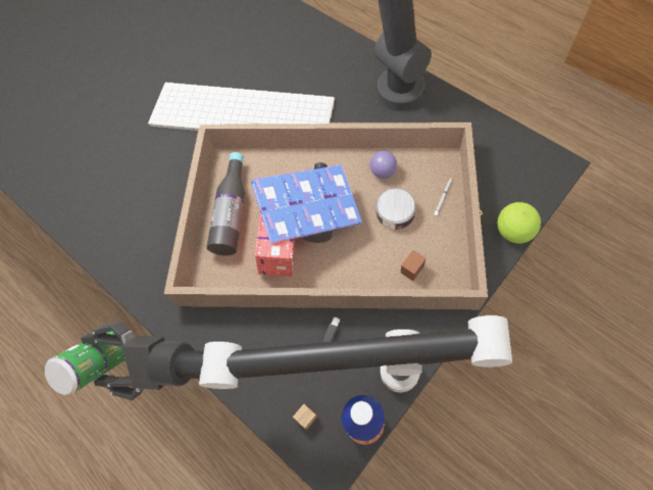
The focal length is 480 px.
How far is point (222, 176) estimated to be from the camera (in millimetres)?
1110

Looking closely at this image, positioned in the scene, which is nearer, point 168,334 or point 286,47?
point 168,334

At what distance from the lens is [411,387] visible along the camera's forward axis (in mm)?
847

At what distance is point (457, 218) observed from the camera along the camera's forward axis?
39.48 inches

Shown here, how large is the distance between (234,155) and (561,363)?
1169 millimetres

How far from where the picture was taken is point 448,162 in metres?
1.07

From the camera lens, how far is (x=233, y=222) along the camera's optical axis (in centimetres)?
99.6

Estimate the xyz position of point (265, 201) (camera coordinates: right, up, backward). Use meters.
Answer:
(-0.115, 0.083, -0.921)

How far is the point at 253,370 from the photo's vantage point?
70.5 cm

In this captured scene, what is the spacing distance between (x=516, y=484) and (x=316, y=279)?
907 millimetres

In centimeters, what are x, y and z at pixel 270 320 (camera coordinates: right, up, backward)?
(-10.9, -14.8, -95.3)

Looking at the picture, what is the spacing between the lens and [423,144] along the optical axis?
3.534 feet

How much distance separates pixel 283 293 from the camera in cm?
89.4

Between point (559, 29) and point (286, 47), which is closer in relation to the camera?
point (286, 47)

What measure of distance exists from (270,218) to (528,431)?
3.424 ft

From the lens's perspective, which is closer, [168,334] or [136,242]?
[168,334]

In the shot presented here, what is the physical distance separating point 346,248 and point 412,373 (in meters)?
0.34
